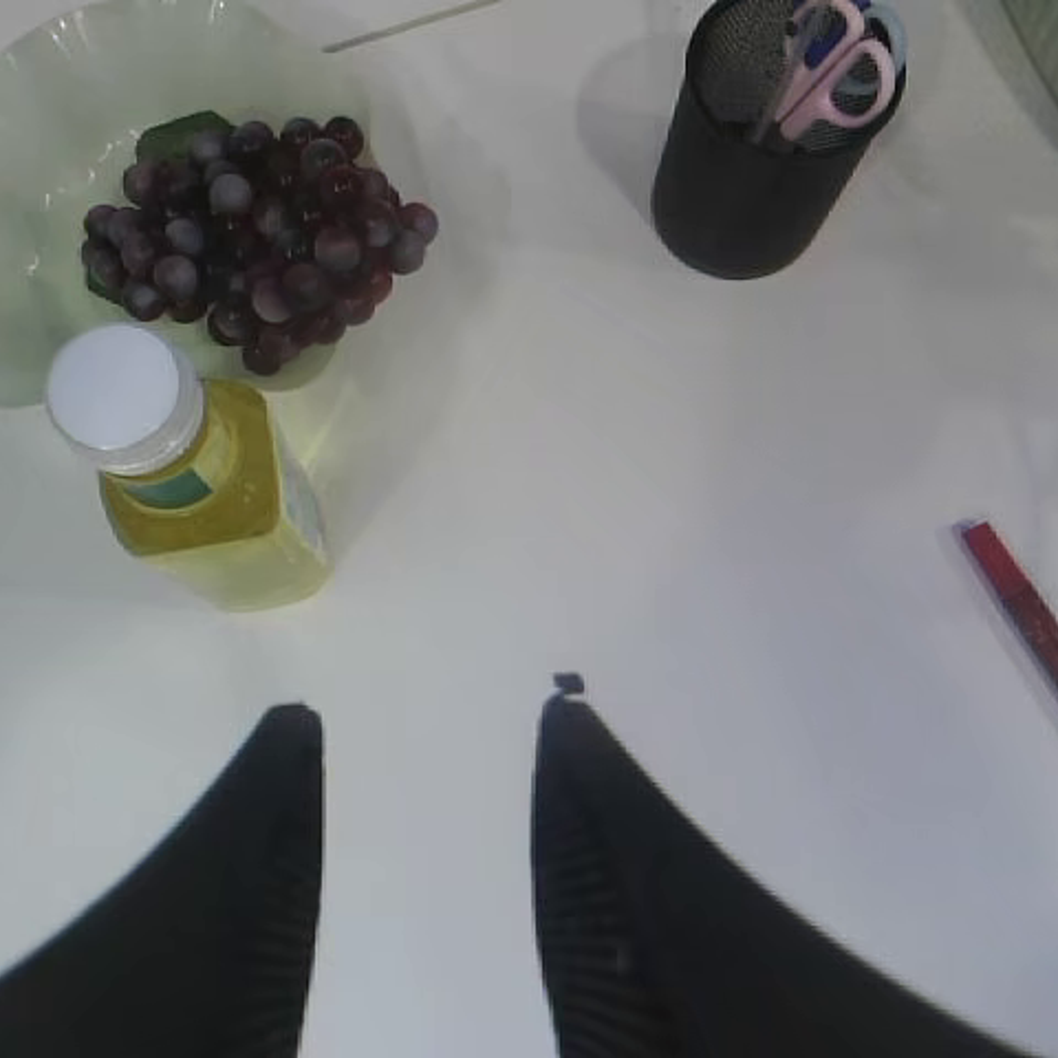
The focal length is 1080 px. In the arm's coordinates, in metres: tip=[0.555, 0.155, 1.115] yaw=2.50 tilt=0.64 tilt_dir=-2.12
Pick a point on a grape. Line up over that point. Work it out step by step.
Grape: at (344, 131)
Going straight down, the gripper lands at: (472, 799)
Offset right in the image ≈ -0.052 m
Offset up in the image ≈ 0.273 m
Image right, in the arm's axes = (cos(yaw), sin(yaw)) = (cos(2.50), sin(2.50)) = (-0.801, 0.598)
Image up, in the arm's axes = (-sin(yaw), cos(yaw)) = (-0.598, -0.801)
Move = offset right · image right + offset up · image up = -0.052 · (-0.801, 0.598) + 0.273 · (-0.598, -0.801) = (-0.122, -0.250) m
New position = tip + move = (0.555, 0.155) + (-0.122, -0.250) = (0.433, -0.095) m
Distance to move = √((-0.122)² + (-0.250)²) = 0.278 m
Lined up to begin with (within 0.02 m)? 0.278 ≥ 0.02, so no
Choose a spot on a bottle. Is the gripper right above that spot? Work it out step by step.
Bottle: at (208, 497)
Going straight down, the gripper lands at: (472, 799)
Offset right in the image ≈ -0.083 m
Offset up in the image ≈ 0.093 m
Image right, in the arm's axes = (cos(yaw), sin(yaw)) = (cos(2.50), sin(2.50)) = (-0.801, 0.598)
Image up, in the arm's axes = (-sin(yaw), cos(yaw)) = (-0.598, -0.801)
Move = offset right · image right + offset up · image up = -0.083 · (-0.801, 0.598) + 0.093 · (-0.598, -0.801) = (0.011, -0.124) m
New position = tip + move = (0.555, 0.155) + (0.011, -0.124) = (0.566, 0.031) m
Distance to move = √(0.011² + (-0.124)²) = 0.124 m
Lined up (within 0.02 m)? 0.124 ≥ 0.02, so no
